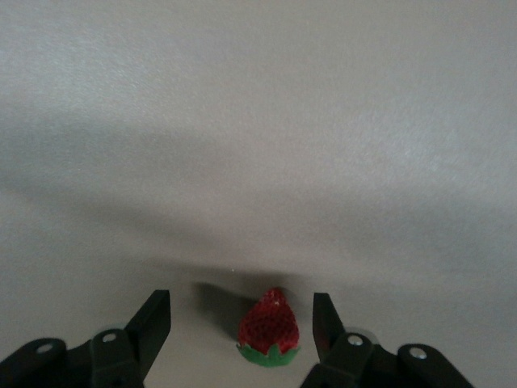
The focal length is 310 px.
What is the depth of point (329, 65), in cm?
15.6
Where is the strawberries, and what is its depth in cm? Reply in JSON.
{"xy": [271, 330], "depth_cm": 15.6}
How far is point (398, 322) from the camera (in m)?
0.177
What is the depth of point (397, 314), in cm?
17.6
